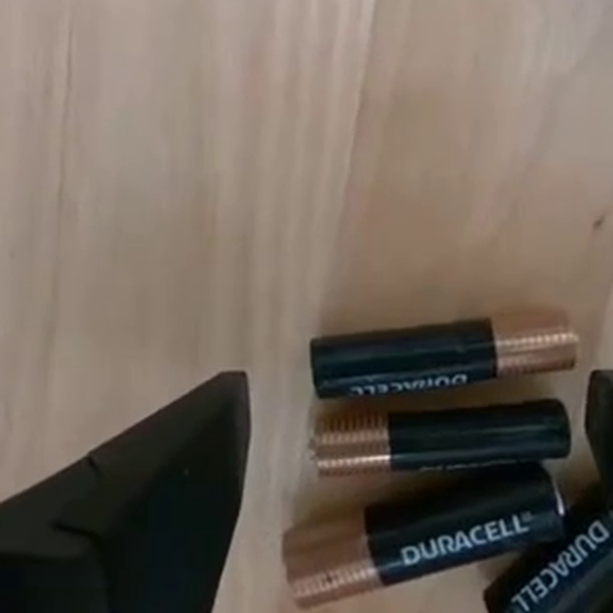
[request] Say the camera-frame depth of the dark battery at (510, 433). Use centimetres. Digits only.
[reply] 10.9
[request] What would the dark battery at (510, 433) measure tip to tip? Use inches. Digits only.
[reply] 1.7
